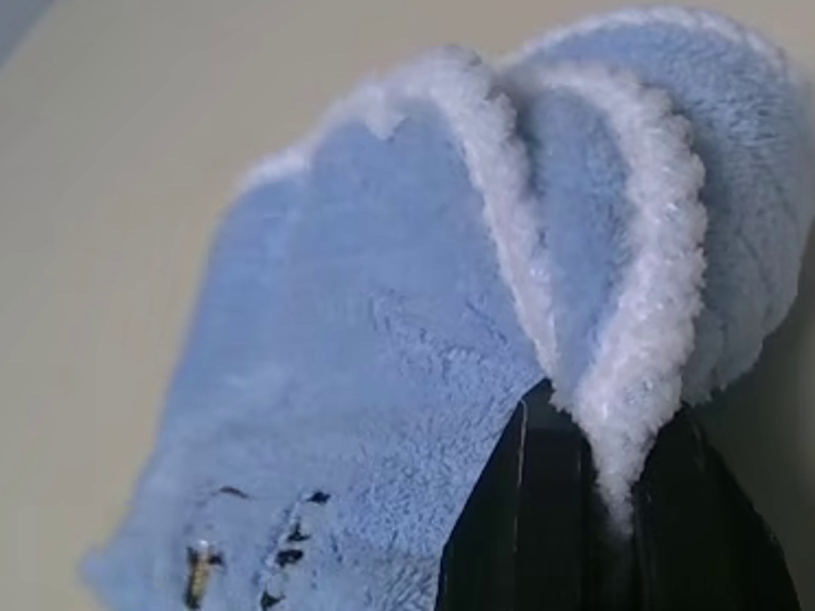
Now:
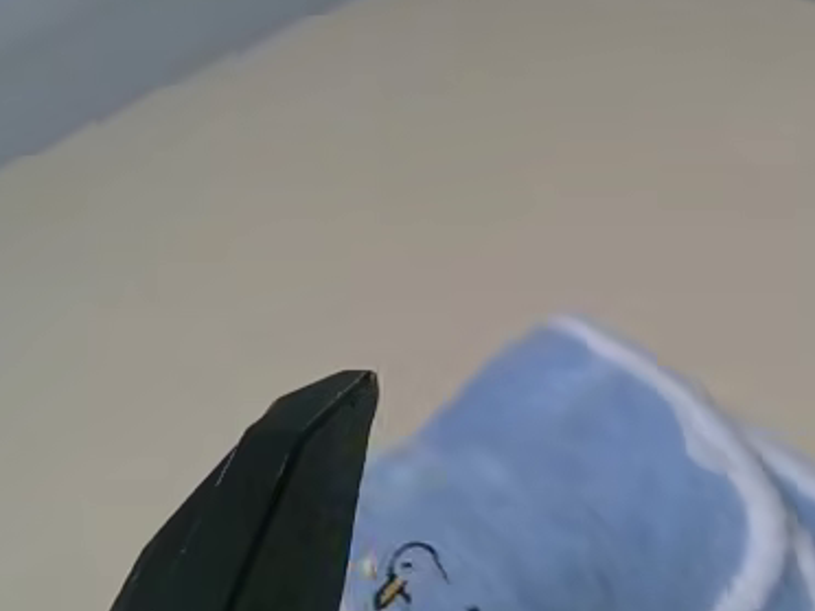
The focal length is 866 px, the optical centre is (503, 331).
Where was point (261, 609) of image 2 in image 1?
on the gripper
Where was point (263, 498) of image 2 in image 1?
on the gripper
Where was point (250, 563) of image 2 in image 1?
on the gripper
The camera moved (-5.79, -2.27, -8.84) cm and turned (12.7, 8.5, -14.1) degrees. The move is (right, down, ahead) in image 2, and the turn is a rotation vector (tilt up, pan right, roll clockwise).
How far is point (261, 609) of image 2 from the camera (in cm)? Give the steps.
In image 1: it moves with the camera, so can't triangulate
Depth by eye ≈ 8.3 cm
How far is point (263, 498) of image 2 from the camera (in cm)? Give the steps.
In image 1: it moves with the camera, so can't triangulate
Depth by eye ≈ 8.9 cm
